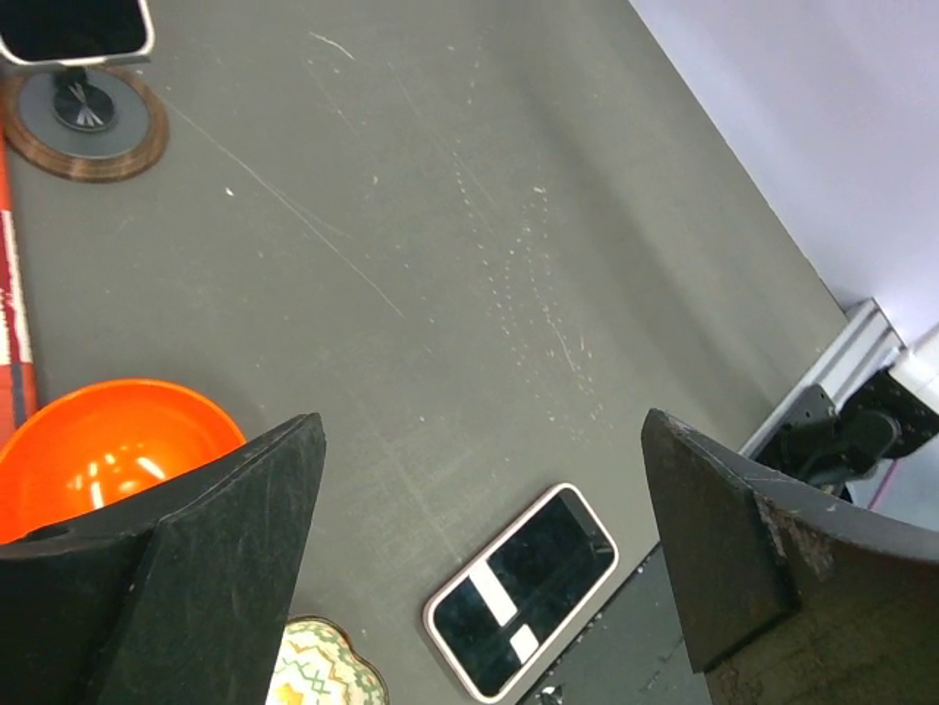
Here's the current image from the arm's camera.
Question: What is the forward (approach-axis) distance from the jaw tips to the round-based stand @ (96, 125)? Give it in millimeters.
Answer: ~264 mm

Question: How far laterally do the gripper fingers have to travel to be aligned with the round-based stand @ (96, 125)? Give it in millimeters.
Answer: Left by 250 mm

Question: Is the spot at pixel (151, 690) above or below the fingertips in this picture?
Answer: Below

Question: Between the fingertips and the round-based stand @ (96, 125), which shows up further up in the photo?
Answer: The round-based stand @ (96, 125)

